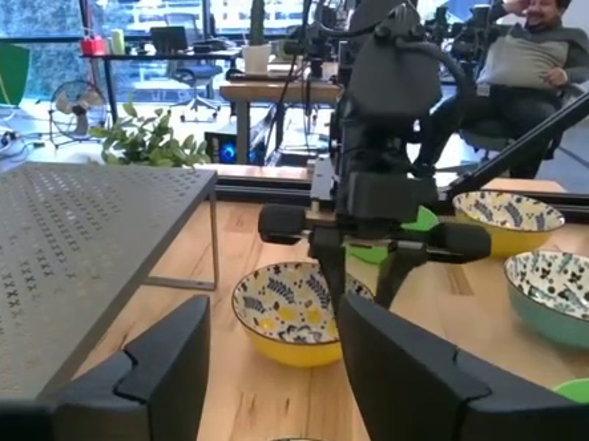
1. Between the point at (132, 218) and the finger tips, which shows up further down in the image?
The finger tips.
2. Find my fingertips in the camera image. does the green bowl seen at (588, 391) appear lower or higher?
Lower.
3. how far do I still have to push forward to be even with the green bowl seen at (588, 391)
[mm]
144 mm.
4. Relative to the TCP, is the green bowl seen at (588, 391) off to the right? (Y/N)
Y.
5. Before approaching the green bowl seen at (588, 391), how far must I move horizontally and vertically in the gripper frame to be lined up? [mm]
Right: 229 mm, down: 141 mm.
